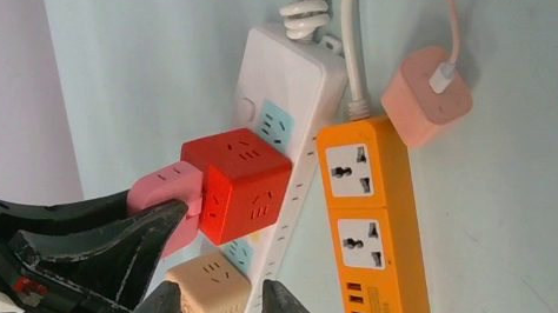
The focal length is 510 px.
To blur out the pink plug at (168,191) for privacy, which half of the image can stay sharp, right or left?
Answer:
Right
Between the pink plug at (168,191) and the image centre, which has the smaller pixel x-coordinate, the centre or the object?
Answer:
The object
